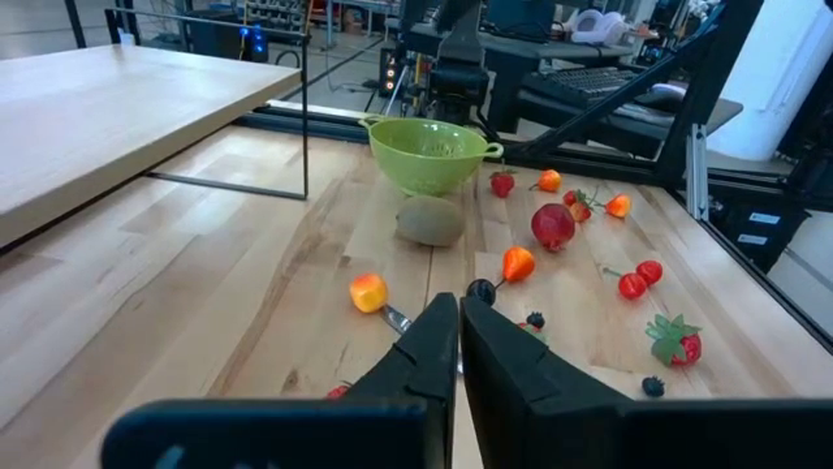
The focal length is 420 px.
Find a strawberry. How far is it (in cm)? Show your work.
Pixel: (678, 345)
Opposite edges: (673, 319), (673, 364)
Span in the image = 364 - 319 = 45 px
True span ≈ 3.5 cm
Depth = focal length × true span / span in the image = 420 × 3.5 / 45 = 32.7 cm
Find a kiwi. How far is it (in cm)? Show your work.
Pixel: (430, 216)
Opposite edges: (397, 215), (462, 226)
Span in the image = √((462 - 397)² + (226 - 215)²) = 66 px
True span ≈ 6.9 cm
Depth = focal length × true span / span in the image = 420 × 6.9 / 66 = 43.9 cm
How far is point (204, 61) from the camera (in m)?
0.410
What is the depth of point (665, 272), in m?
0.459
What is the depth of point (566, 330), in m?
0.358
